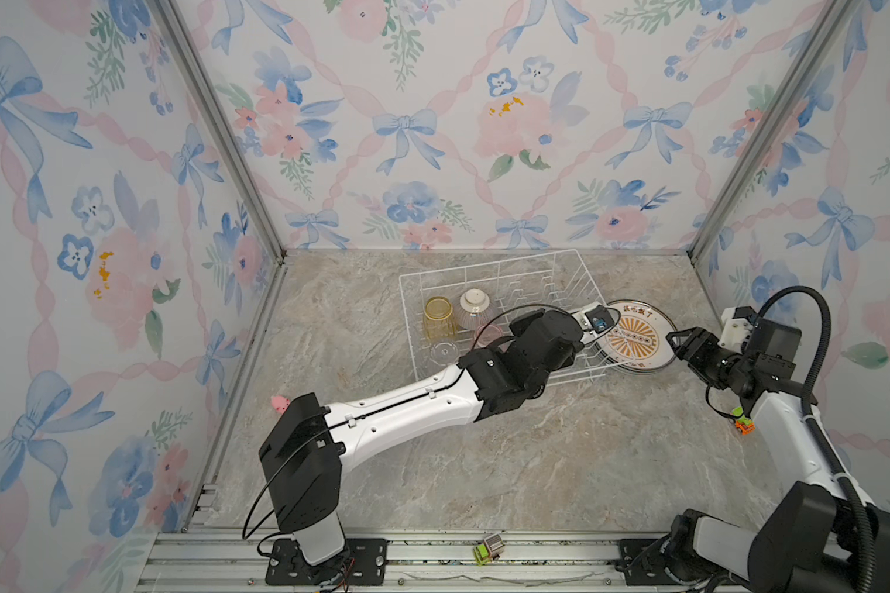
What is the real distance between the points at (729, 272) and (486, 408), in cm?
90.1
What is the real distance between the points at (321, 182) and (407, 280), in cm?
32.7
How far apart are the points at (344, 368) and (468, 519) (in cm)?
42.2
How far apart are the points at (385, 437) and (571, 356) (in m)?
0.335
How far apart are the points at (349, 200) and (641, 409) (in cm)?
85.8
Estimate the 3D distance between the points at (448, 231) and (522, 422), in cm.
56.2
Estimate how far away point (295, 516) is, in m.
0.443
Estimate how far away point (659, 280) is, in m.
1.174
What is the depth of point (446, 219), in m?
1.183
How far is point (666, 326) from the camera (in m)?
1.033
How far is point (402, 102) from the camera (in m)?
0.940
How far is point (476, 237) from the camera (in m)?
1.233
